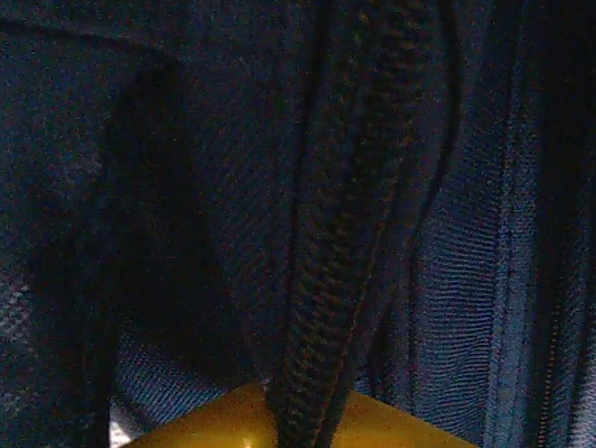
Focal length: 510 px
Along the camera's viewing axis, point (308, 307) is 7.2 cm out.
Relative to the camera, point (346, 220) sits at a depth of 6.8 cm.
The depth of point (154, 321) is 10.1 cm.
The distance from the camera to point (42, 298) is 7.7 cm.
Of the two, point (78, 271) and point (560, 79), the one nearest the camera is point (78, 271).
